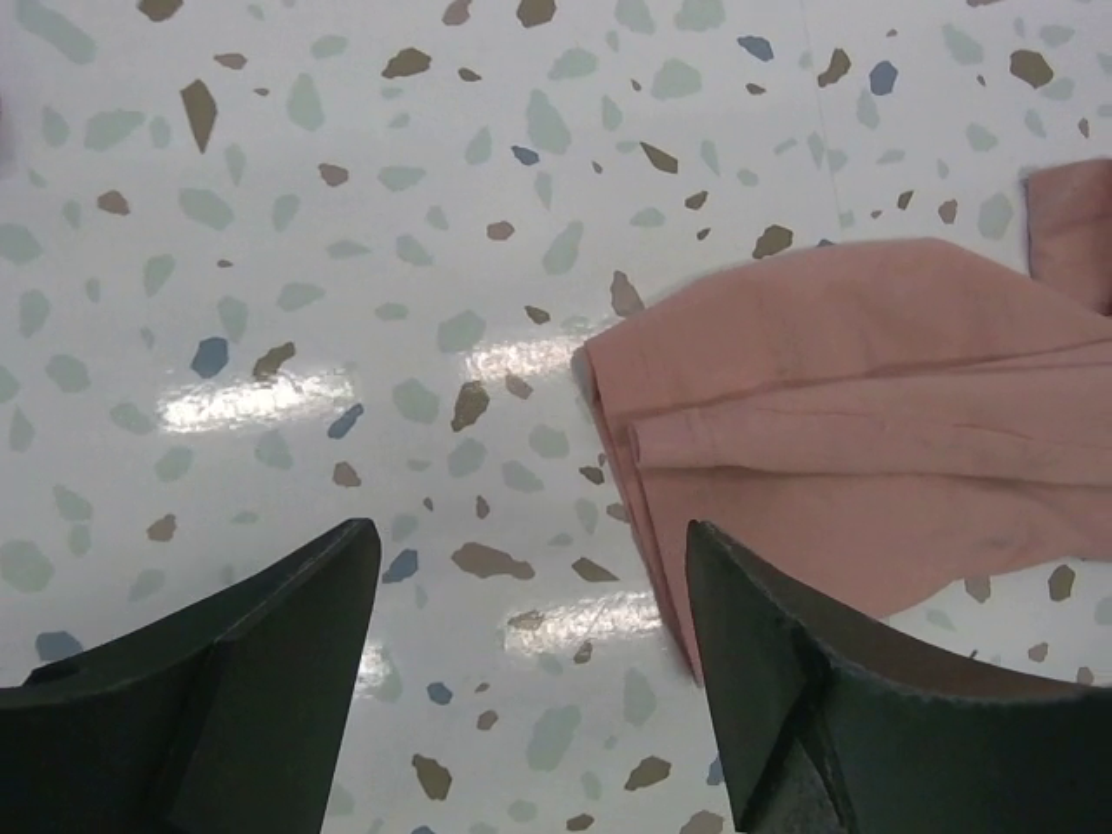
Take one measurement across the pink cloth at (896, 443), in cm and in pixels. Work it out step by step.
Real span ≈ 13.7 cm
Opposite edges: (841, 246), (938, 590)
Apparent span = √((938 - 841)² + (590 - 246)²) = 357 px
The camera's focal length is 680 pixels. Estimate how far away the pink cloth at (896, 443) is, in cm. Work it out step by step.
Distance = focal length · real span / apparent span = 680 · 13.7 / 357 = 26.1 cm
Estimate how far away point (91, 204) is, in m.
0.242
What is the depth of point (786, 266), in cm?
25.9
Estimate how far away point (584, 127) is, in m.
0.267
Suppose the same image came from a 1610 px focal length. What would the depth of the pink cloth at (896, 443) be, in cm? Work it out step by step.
Distance = focal length · real span / apparent span = 1610 · 13.7 / 357 = 61.8 cm
